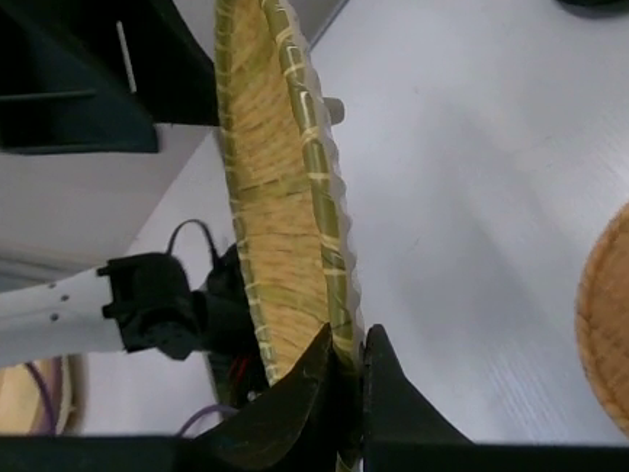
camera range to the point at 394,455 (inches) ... 1.3
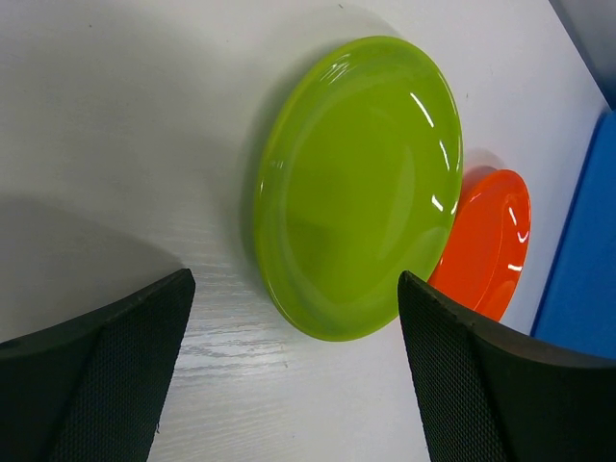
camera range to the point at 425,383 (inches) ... 4.4
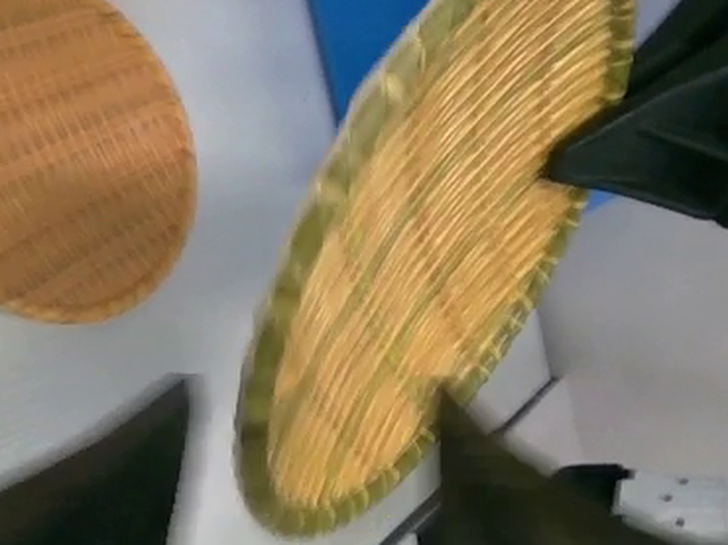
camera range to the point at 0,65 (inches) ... 14.2
